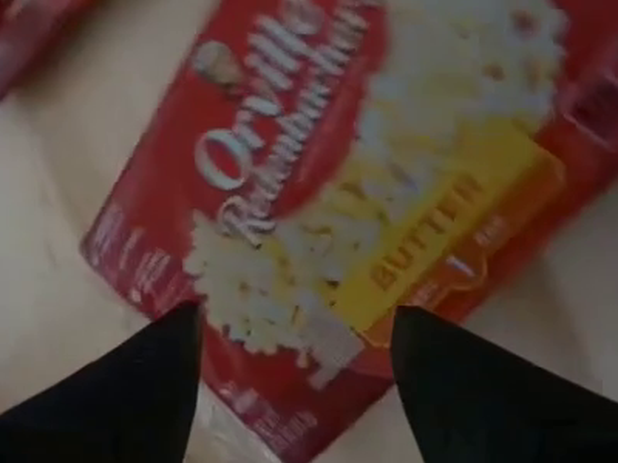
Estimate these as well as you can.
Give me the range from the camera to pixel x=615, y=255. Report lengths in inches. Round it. roughly 5in
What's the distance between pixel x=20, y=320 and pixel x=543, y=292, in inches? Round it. roughly 8in
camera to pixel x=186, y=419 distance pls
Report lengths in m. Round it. roughly 0.09m
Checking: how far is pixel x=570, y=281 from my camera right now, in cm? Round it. roughly 13cm
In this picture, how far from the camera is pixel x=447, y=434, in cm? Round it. roughly 8cm
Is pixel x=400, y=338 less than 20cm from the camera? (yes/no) yes
